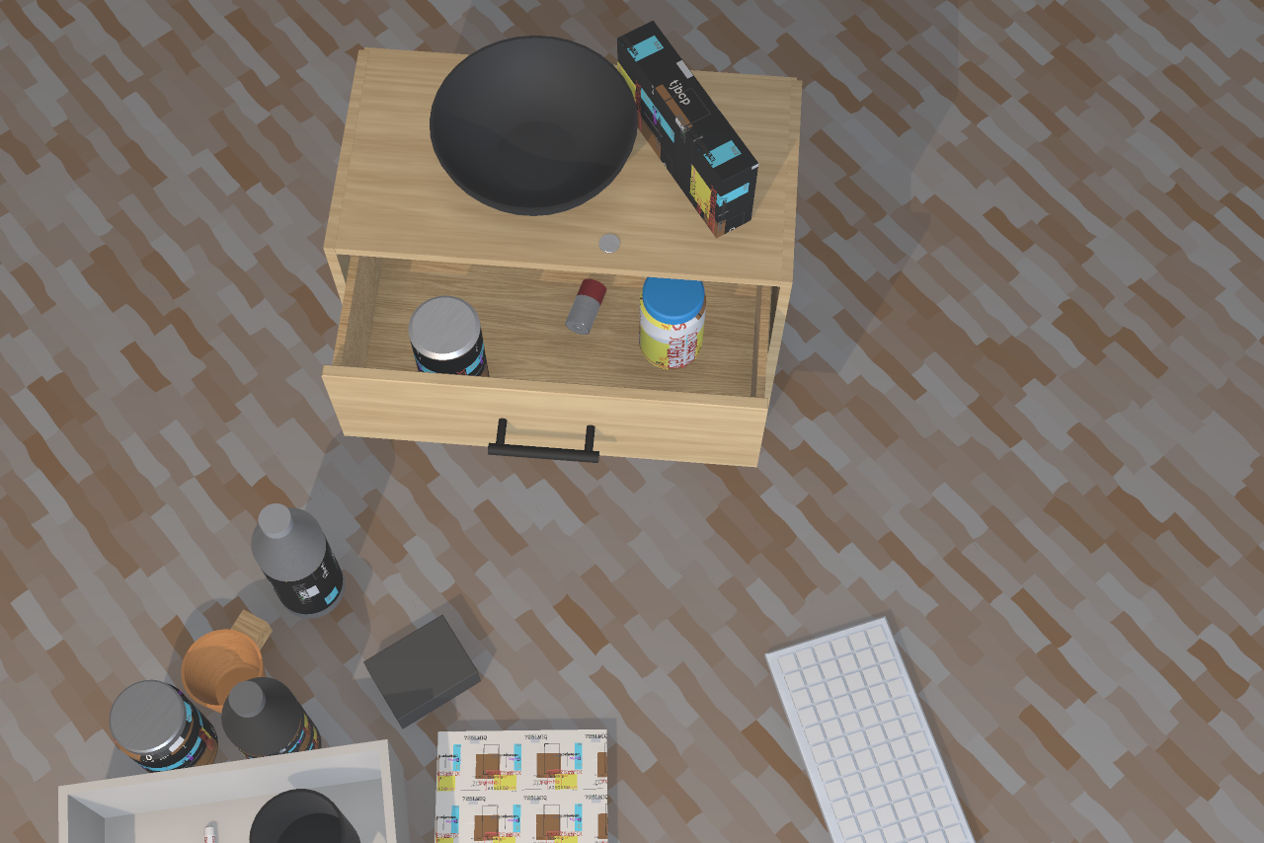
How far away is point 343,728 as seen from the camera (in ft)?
5.441

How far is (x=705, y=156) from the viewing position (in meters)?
1.453

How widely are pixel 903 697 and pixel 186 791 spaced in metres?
0.699

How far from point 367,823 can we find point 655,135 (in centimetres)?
71.7

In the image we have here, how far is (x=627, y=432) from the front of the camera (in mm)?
1549

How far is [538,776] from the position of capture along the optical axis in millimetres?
1620

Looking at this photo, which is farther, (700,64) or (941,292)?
(700,64)

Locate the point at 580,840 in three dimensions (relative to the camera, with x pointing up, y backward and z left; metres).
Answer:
(-0.402, -1.595, 0.050)

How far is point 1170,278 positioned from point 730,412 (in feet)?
2.165

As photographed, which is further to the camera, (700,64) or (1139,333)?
(700,64)

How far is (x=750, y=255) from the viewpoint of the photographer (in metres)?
1.526

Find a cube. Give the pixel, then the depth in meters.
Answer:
(253, 628), 1.670 meters

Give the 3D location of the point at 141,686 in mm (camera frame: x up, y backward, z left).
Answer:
(-245, -1536, 452)

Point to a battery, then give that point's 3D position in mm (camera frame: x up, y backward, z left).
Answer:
(586, 306), at (113, -1639, 45)

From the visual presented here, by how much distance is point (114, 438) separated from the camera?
5.853 feet

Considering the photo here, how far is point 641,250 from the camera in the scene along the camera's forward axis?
1.527 meters

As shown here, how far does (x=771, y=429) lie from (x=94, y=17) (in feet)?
3.168

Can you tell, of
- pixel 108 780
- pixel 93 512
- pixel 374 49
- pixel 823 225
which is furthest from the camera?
pixel 823 225

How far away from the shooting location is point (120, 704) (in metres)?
1.529
